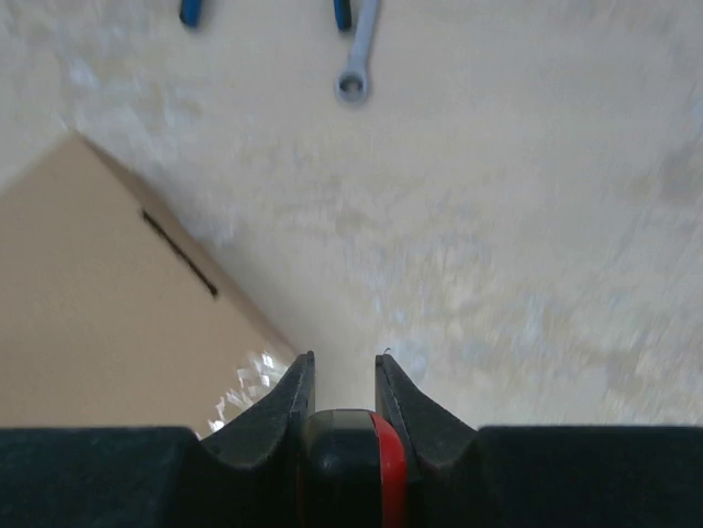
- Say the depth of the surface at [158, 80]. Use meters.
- 0.320 meters
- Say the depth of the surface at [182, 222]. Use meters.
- 0.303 meters
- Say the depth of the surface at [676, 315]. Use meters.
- 0.291 meters
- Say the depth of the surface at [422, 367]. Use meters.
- 0.288 meters
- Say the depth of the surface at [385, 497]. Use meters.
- 0.080 meters
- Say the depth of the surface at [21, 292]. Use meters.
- 0.233 meters
